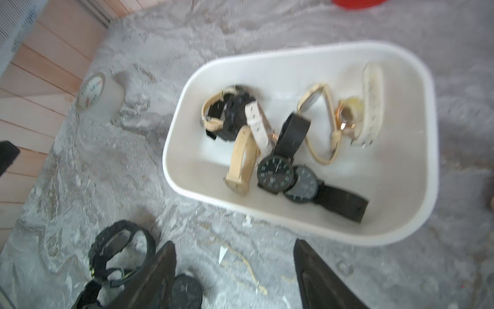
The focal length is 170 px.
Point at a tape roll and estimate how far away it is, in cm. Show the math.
Location: (102, 93)
Edges: (90, 117), (111, 78)
Apparent size = sqrt((111 - 90)^2 + (117 - 78)^2) = 44 px
Actual size: about 9.2 cm
Depth = focal length * actual size / apparent size = 170 * 9.2 / 44 = 35.5 cm
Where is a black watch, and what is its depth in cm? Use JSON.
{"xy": [307, 190], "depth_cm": 19.0}
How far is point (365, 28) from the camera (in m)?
0.231
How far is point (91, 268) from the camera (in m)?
0.226
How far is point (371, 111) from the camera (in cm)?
13.6
